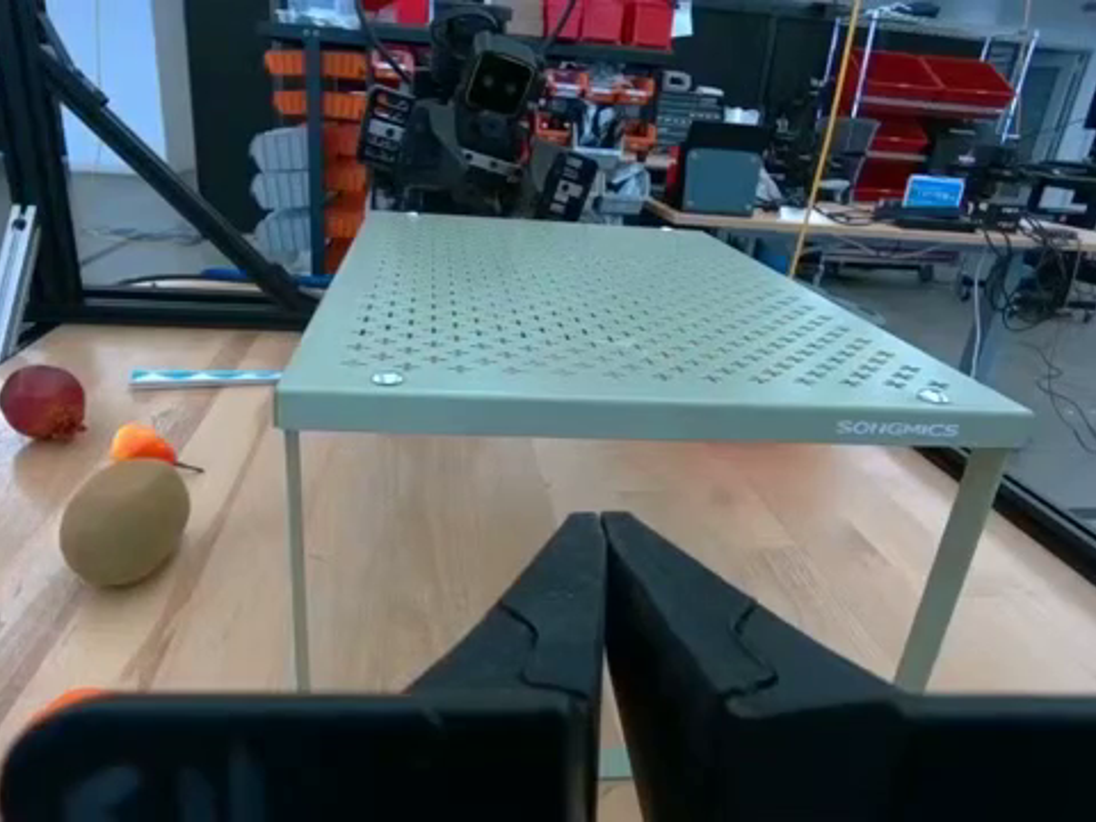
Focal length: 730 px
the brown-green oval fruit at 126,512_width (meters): 0.06
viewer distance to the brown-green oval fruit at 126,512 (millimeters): 342
